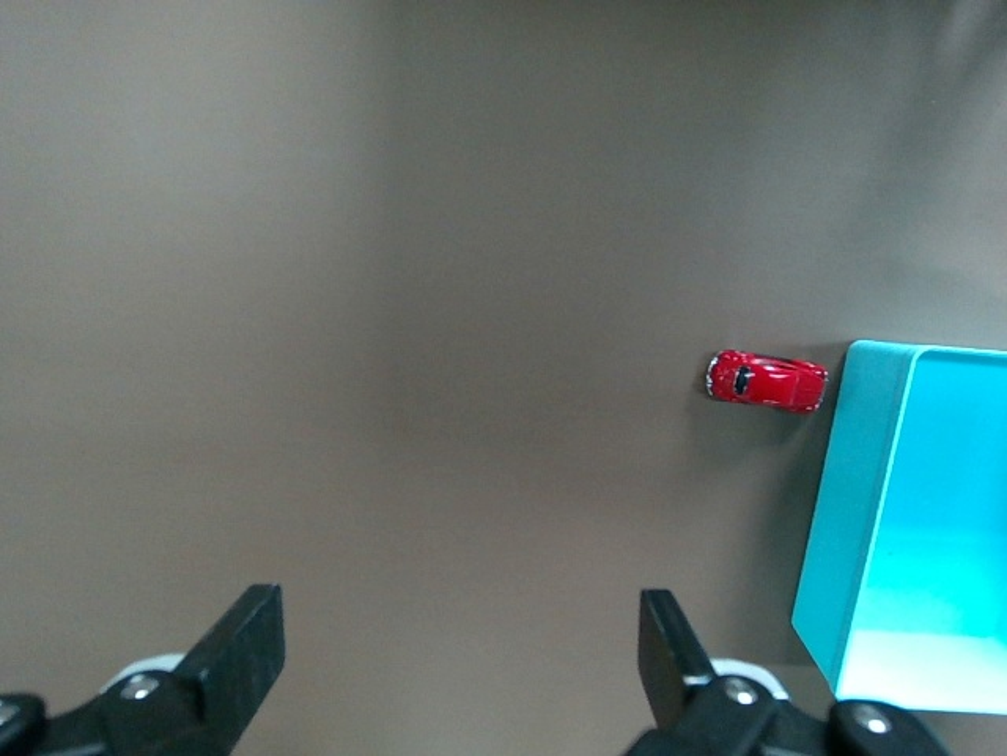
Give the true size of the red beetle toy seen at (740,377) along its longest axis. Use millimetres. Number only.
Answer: 93
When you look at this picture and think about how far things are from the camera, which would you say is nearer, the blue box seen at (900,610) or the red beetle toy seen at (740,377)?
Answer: red beetle toy
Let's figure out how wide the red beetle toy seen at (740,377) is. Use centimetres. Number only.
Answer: 3.9
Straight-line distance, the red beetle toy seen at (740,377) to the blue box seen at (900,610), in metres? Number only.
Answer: 0.292
